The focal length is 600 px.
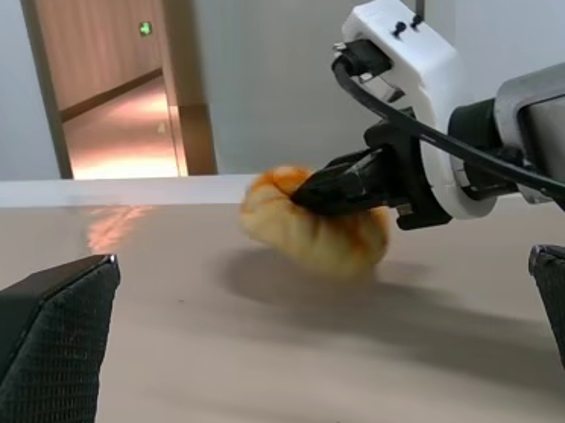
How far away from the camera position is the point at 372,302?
1.164 ft

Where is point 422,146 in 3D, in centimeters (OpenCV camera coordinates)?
(7.0, -3.3, 30.1)

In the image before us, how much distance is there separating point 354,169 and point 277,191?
0.065 meters

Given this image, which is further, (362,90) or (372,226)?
(372,226)

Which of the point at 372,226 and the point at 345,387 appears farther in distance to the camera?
the point at 372,226

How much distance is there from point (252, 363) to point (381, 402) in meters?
0.072

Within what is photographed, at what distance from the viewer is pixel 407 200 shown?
329mm

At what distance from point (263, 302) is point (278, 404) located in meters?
0.096

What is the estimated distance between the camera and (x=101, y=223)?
1.724 feet

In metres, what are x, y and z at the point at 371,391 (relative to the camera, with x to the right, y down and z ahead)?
(0.042, 0.086, 0.279)

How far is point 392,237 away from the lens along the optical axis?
440 mm

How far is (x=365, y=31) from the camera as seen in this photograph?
0.301 metres

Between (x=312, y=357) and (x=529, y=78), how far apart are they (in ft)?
0.567

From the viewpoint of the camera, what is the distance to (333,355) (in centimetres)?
30.8

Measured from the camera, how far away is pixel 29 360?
6.7 centimetres

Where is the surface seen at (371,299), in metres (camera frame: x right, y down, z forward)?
(0.053, 0.053, 0.359)

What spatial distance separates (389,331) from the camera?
32.5 cm

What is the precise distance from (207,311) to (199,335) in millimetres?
27

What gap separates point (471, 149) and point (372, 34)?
3.18 inches

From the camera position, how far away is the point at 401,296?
36.0 centimetres
